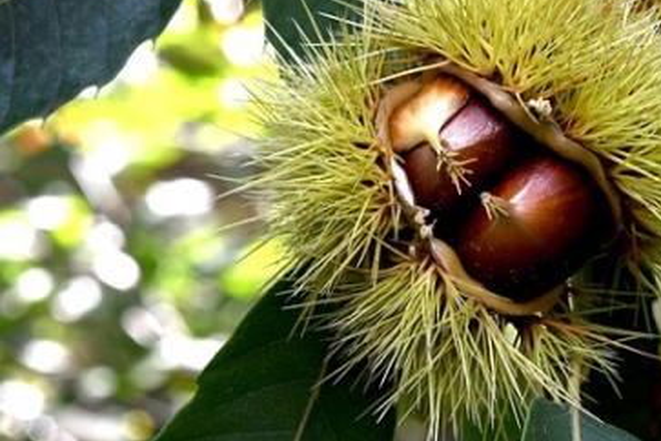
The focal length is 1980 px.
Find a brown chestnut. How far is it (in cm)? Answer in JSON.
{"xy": [532, 228], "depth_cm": 31.2}
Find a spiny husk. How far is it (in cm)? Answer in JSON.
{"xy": [541, 70], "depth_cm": 31.5}
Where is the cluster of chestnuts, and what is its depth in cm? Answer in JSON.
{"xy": [556, 133], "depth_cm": 31.6}
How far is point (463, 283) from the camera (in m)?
0.31
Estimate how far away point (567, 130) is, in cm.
31.9
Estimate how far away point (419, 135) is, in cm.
31.4
